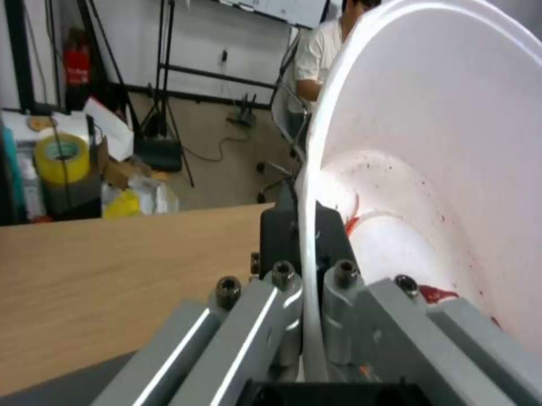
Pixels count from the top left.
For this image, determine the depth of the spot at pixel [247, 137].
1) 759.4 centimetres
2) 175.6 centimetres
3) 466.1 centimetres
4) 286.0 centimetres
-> 4) 286.0 centimetres
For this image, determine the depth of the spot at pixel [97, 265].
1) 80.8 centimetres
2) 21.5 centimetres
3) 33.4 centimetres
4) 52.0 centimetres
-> 4) 52.0 centimetres
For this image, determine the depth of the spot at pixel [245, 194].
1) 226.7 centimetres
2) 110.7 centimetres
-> 1) 226.7 centimetres
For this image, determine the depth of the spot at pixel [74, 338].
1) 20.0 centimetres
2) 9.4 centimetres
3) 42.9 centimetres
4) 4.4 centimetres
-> 3) 42.9 centimetres
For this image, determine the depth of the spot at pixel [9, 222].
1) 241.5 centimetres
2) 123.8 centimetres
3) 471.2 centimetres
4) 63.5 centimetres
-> 4) 63.5 centimetres
